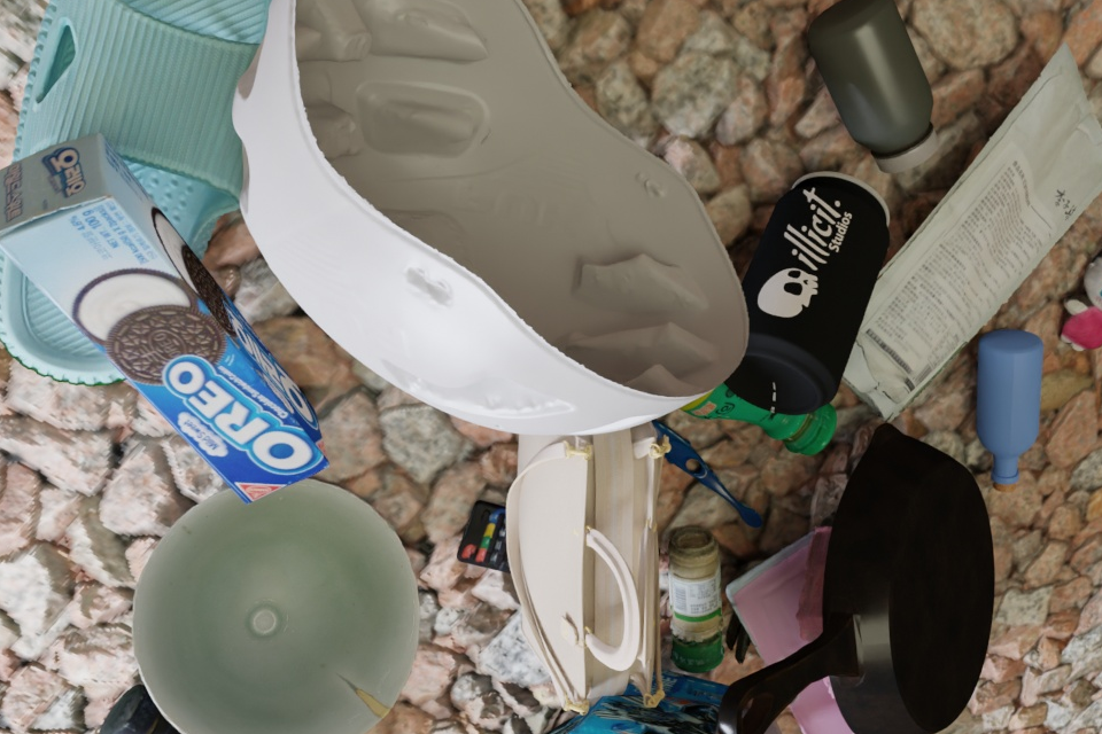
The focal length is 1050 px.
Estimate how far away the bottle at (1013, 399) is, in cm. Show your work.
Edges: (1010, 328), (1007, 490)
Physical size ~ 12.7 cm
Size in pixels = sqrt((1010 - 1007)**2 + (490 - 328)**2) = 162 px
Depth = focal length * physical size / size in pixels = 1050 * 12.7 / 162 = 82.3 cm
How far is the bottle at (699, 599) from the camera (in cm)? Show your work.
Edges: (692, 525), (698, 673)
Physical size ~ 11.2 cm
Size in pixels = sqrt((698 - 692)**2 + (673 - 525)**2) = 148 px
Depth = focal length * physical size / size in pixels = 1050 * 11.2 / 148 = 79.5 cm
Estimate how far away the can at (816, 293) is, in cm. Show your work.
Edges: (849, 176), (764, 410)
Physical size ~ 15.9 cm
Size in pixels = sqrt((849 - 764)**2 + (410 - 176)**2) = 249 px
Depth = focal length * physical size / size in pixels = 1050 * 15.9 / 249 = 67.0 cm
